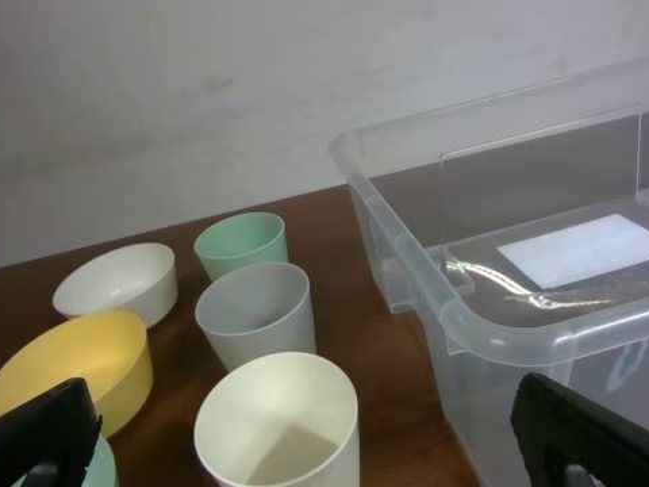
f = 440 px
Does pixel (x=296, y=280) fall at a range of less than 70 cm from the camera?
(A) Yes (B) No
(A)
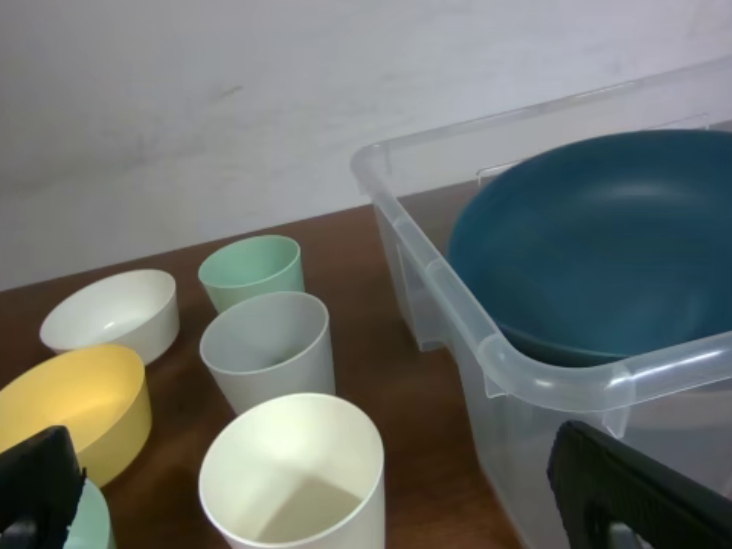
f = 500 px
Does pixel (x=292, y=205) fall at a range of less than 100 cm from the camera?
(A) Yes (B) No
(A)
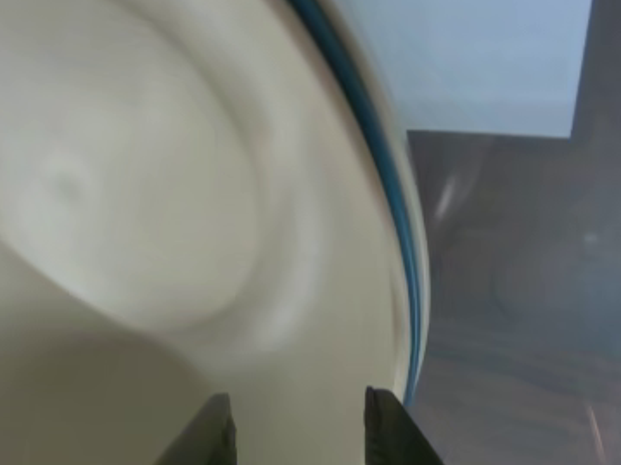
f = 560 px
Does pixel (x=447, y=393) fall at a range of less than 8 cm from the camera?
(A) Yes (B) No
(B)
